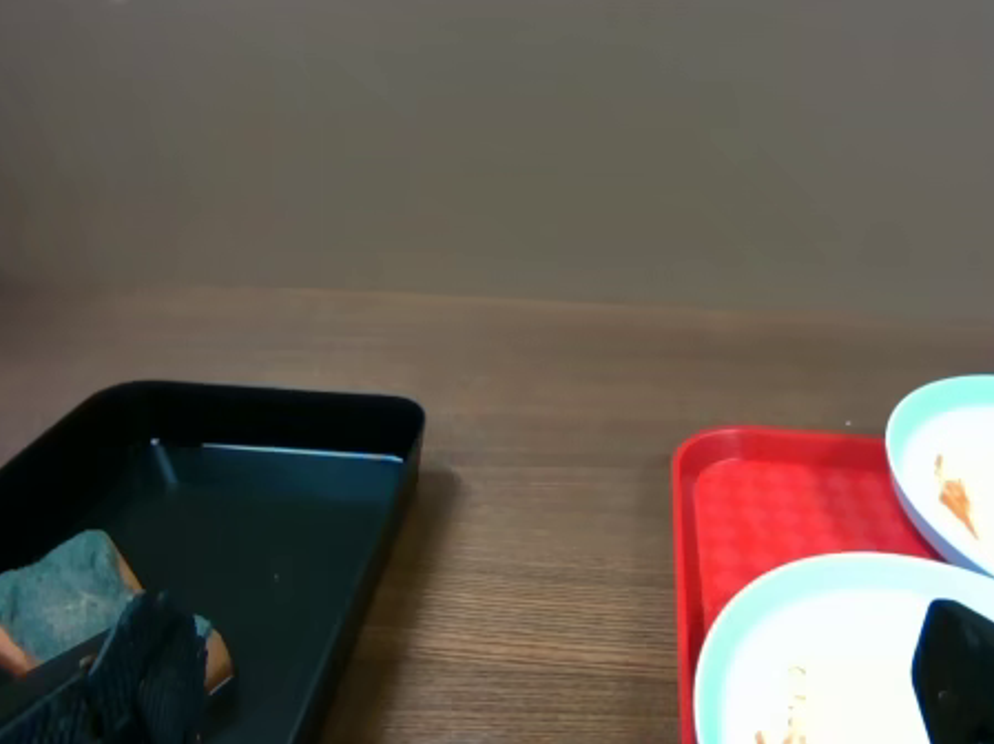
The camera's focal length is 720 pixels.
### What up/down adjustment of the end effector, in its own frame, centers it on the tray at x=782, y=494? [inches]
Move 6.0 inches down.

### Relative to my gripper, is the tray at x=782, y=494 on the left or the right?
Hmm, right.

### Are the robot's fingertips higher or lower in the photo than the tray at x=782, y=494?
In the photo, the robot's fingertips appear lower than the tray at x=782, y=494.

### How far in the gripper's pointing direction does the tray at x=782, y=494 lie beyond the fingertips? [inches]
10.0 inches along the approach axis.

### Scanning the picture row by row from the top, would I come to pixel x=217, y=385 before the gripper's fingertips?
Yes.

